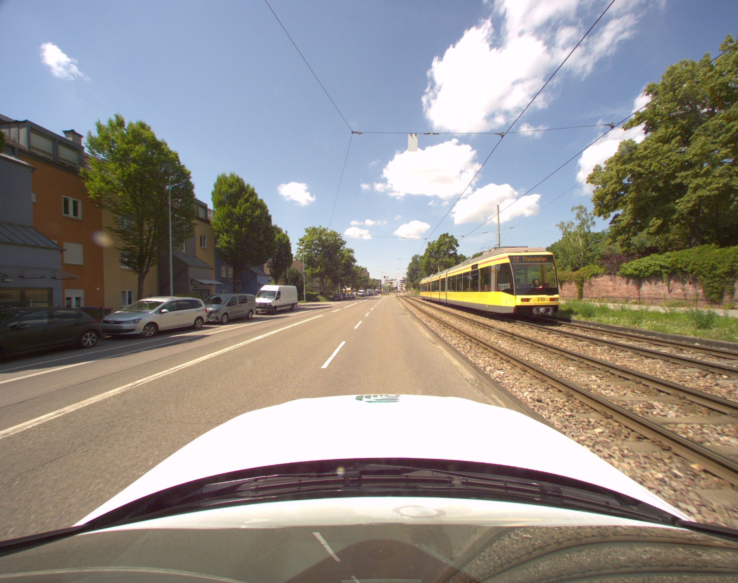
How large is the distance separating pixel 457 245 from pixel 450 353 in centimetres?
7181

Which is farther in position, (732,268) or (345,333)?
(732,268)

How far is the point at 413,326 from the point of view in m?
12.3

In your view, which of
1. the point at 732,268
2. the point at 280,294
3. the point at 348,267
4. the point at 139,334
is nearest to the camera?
the point at 139,334

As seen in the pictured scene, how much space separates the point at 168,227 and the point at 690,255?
1165 inches

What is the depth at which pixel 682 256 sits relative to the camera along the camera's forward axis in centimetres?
1437

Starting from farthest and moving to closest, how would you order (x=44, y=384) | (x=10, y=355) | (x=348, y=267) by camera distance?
(x=348, y=267), (x=10, y=355), (x=44, y=384)

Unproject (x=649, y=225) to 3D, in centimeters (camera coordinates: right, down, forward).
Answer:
(1655, -384, 1663)

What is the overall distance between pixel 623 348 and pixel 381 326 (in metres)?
8.15

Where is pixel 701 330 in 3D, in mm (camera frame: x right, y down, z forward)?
(8639, 1050, 7295)

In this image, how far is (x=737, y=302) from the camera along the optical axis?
12.4 meters

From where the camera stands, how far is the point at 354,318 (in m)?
16.3

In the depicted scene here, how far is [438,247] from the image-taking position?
240ft

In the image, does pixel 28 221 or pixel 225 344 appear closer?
pixel 225 344

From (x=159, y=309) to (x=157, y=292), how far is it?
12.3 meters

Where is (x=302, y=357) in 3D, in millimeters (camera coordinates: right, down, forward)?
(-1694, 1578, 6535)

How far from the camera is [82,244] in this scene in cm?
1684

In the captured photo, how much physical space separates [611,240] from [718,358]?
17.8 m

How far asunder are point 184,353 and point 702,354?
40.6 feet

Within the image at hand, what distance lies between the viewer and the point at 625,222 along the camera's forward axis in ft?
57.5

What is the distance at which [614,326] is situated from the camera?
31.4ft

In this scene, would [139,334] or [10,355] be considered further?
[139,334]

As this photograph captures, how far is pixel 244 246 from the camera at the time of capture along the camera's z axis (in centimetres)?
2759
